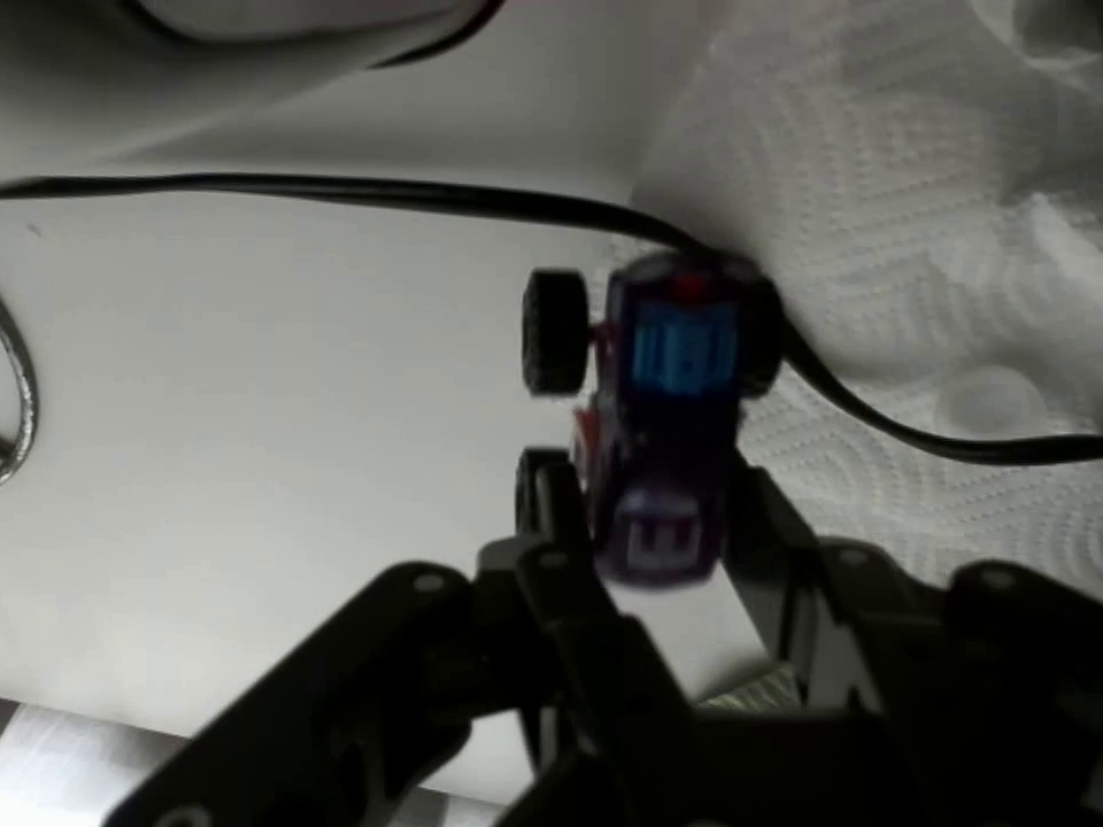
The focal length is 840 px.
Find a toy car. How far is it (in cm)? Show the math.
Location: (686, 334)
Edge pixels: (643, 586), (654, 255)
Apparent size = √((654 − 643)² + (586 − 255)²) = 331 px
Actual size ≈ 6.3 cm
Distance from the camera = focal length × actual size / apparent size = 840 × 6.3 / 331 = 16.0 cm
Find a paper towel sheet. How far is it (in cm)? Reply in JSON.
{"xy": [880, 153], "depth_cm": 20.7}
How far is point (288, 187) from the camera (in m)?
0.23
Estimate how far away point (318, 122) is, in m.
0.22
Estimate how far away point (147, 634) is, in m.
0.36
